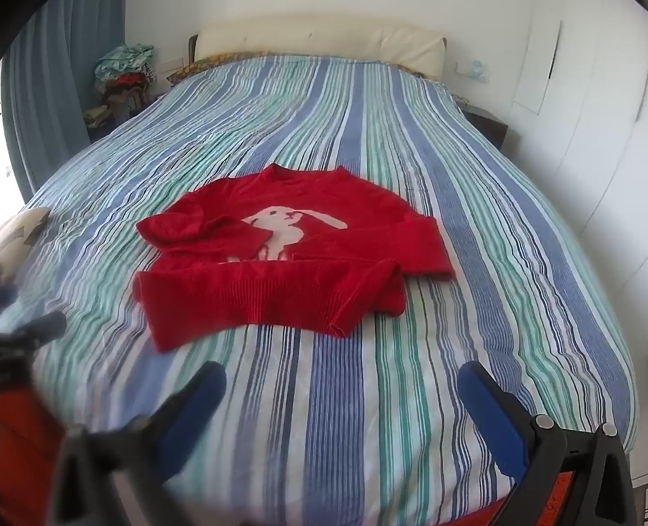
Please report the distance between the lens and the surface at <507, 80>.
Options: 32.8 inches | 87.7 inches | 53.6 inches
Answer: 53.6 inches
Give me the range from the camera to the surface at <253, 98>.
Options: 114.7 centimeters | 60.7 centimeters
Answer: 114.7 centimeters
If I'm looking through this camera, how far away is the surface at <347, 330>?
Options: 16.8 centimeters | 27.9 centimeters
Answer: 27.9 centimeters
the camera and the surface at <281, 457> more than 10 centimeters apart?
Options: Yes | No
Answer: Yes
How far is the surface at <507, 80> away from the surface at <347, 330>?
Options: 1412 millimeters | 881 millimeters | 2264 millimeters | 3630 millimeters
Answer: 2264 millimeters
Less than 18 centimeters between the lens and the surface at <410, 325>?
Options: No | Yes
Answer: No
